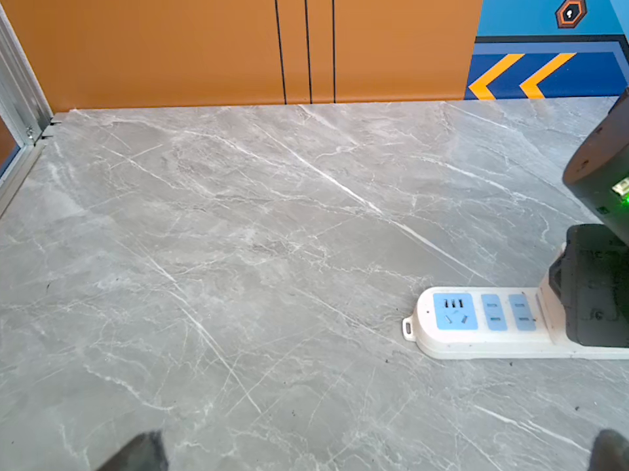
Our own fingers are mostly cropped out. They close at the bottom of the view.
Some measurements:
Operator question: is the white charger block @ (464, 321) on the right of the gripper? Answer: yes
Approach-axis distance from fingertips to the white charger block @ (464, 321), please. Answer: 21.7 cm
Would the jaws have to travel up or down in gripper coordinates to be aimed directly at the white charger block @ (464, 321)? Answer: down
